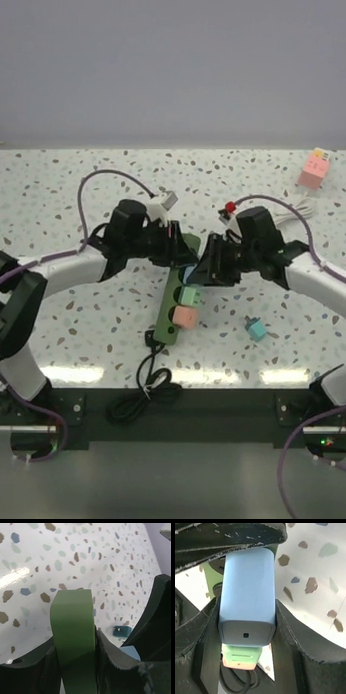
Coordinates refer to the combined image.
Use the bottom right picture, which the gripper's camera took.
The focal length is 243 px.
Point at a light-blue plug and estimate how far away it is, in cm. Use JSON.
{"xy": [245, 593], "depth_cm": 12.0}
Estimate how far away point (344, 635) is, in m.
0.233
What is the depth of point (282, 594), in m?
0.274
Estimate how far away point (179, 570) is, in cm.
12.4
